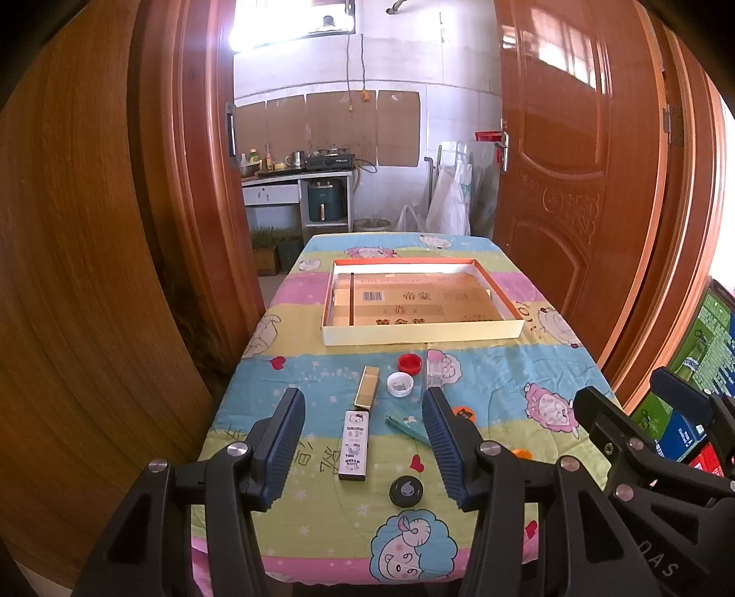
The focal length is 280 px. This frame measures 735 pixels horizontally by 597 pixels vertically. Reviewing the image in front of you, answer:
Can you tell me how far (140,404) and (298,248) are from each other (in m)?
1.903

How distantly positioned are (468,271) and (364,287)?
0.228 m

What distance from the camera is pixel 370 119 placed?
1781 millimetres

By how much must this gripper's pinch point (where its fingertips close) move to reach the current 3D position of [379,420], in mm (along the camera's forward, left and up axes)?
(158, -16, -72)

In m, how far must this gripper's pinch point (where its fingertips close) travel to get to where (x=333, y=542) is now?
0.160

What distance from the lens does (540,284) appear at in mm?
851

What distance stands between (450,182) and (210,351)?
5.197ft

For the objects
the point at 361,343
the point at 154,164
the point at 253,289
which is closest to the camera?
the point at 154,164

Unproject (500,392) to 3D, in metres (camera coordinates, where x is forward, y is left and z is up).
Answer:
(0.308, -0.166, -0.087)

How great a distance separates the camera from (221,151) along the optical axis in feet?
0.903

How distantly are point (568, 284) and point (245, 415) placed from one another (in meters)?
0.887

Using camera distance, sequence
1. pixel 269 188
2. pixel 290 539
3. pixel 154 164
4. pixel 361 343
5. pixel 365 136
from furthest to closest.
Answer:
pixel 365 136
pixel 269 188
pixel 361 343
pixel 154 164
pixel 290 539

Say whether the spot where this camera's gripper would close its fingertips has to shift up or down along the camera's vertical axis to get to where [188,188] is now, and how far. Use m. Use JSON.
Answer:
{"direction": "up", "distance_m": 0.181}

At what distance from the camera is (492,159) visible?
62.99 inches

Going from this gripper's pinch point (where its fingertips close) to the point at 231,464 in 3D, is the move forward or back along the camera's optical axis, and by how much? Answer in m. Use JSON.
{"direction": "back", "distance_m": 0.063}

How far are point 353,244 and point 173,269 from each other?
503 mm

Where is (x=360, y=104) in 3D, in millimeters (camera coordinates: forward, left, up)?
(1711, 37, 1677)

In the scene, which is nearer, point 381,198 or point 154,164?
point 154,164

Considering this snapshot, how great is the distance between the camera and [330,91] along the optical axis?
5.389 ft

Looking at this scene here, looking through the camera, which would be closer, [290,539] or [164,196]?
[290,539]

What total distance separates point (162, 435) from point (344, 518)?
0.195m

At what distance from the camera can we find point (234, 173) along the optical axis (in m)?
0.328

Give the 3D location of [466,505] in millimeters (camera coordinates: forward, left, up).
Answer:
(62, -28, -51)

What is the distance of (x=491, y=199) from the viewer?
1.556 meters

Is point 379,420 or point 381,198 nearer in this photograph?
point 379,420

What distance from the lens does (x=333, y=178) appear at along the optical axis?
5.746 feet

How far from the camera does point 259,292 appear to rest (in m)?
0.453
